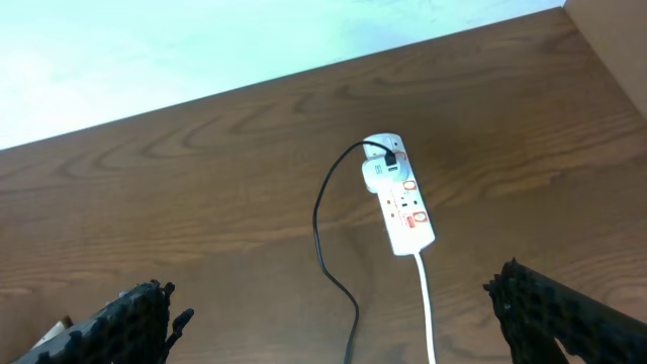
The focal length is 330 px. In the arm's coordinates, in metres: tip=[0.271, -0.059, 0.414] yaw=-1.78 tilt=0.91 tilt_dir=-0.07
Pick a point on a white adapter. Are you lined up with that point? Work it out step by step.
White adapter: at (389, 180)
Going straight down, the gripper lands at: (370, 337)
Offset right in the picture: about 0.043 m
Offset up in the picture: about 0.221 m
Picture right, in the arm's axes = (cos(yaw), sin(yaw)) = (cos(-1.78), sin(-1.78)) = (-0.208, -0.978)
Picture up, in the arm's axes = (-sin(yaw), cos(yaw)) = (0.978, -0.208)
Move = offset right * picture right + offset up * picture up = 0.043 * (-0.208, -0.978) + 0.221 * (0.978, -0.208) = (0.207, -0.088) m
Target = tip + move = (0.271, -0.059) + (0.207, -0.088) = (0.478, -0.147) m
Length of the move = sqrt(0.207^2 + (-0.088)^2) = 0.225 m
Lined up (within 0.02 m)? 0.225 >= 0.02, so no
